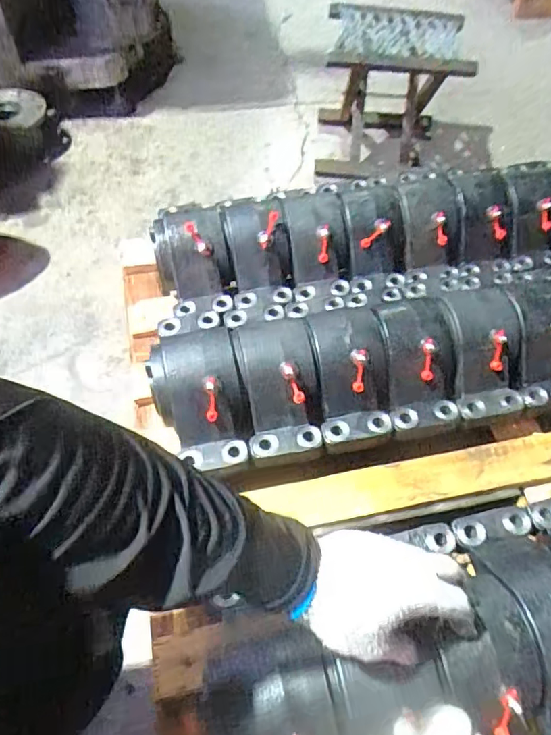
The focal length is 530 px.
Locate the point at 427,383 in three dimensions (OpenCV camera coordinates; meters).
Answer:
(0.177, 0.019, 0.609)

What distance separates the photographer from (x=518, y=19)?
143.1cm

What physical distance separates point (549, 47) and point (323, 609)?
1.590 meters

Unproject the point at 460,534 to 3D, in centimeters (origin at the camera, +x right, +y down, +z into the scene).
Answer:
(18.7, 16.9, 52.0)

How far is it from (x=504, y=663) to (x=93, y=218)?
1063 millimetres

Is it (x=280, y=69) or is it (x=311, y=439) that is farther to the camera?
(x=280, y=69)

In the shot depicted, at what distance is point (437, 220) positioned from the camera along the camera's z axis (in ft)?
2.427

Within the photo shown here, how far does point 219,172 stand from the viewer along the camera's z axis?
1.306 metres

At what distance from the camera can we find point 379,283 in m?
0.759

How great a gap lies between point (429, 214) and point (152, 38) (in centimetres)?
88.3

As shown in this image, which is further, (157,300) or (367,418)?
(157,300)

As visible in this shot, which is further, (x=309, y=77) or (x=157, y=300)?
(x=309, y=77)

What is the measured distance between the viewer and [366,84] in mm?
1043

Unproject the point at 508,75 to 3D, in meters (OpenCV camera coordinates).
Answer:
(0.591, -0.737, 1.364)

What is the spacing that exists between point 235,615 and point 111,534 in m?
0.257

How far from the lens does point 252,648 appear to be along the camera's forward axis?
0.431 meters

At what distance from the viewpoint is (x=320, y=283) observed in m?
0.751

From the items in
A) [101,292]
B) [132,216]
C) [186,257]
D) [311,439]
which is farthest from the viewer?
[132,216]

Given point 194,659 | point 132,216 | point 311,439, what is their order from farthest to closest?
point 132,216, point 311,439, point 194,659

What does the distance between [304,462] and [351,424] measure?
0.068 meters

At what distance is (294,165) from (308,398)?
87.1 cm

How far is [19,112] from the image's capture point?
4.151 feet

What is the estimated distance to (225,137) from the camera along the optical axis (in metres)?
1.280
